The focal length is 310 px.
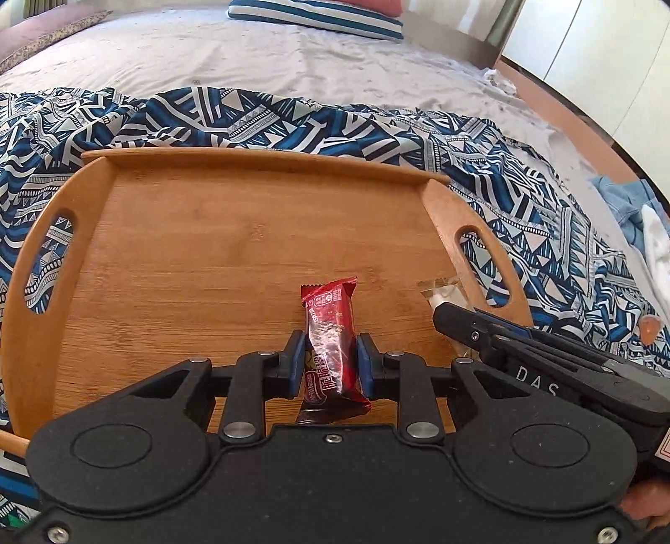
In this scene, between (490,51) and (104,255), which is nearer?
(104,255)

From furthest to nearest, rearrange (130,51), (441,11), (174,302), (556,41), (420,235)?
(441,11)
(556,41)
(130,51)
(420,235)
(174,302)

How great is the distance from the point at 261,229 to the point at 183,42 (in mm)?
644

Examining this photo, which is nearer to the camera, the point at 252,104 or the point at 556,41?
the point at 252,104

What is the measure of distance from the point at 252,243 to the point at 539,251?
1.014ft

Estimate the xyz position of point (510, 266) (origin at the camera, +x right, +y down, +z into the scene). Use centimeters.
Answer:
(14.5, 0.3, 22.7)

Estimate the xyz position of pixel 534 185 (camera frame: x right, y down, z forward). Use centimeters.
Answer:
(34.3, -13.3, 44.1)

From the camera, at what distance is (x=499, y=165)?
37.9 cm

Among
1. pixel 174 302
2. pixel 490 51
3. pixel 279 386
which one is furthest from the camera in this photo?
pixel 490 51

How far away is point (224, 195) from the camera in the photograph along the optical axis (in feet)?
0.771

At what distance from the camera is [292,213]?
0.793 ft

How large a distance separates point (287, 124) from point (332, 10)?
0.846 m

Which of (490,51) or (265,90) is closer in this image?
(265,90)

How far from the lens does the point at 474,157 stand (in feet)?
1.362

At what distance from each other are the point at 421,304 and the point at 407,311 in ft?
0.050

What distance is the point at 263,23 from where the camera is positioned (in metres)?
0.766

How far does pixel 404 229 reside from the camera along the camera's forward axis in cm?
26.6

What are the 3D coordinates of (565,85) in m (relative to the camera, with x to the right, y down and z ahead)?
(0.859, -0.659, 0.773)

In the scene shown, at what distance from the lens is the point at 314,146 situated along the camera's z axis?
1.057ft

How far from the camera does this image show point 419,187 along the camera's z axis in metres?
0.308

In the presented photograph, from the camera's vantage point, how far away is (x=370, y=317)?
0.203 metres

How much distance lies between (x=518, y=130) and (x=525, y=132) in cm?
3.6

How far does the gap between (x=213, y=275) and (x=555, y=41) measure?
4.590 ft
